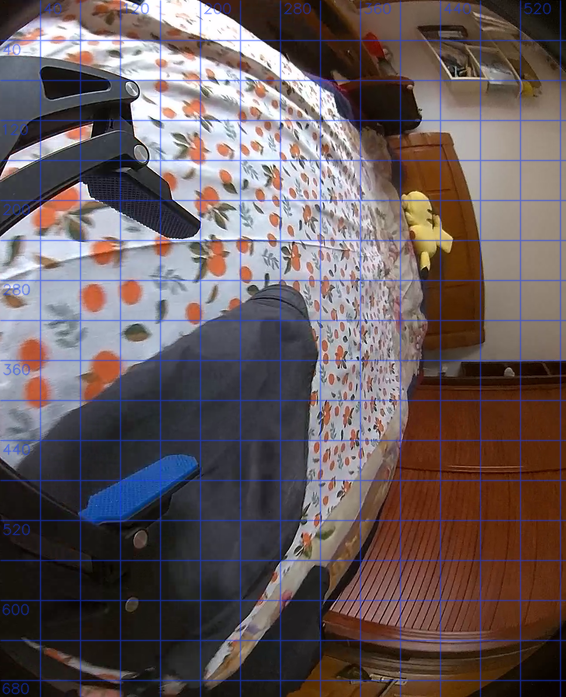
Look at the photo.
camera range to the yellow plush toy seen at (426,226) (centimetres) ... 125
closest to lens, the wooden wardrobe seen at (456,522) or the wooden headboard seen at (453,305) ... wooden wardrobe
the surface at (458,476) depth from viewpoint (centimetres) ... 78
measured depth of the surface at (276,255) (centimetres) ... 37
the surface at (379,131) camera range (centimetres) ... 104
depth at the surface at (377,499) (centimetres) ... 63
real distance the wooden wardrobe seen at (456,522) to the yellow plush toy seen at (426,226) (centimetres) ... 147
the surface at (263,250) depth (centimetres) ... 34
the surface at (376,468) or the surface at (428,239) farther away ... surface at (428,239)
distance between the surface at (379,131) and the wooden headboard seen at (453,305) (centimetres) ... 120
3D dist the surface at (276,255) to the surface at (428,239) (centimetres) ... 135
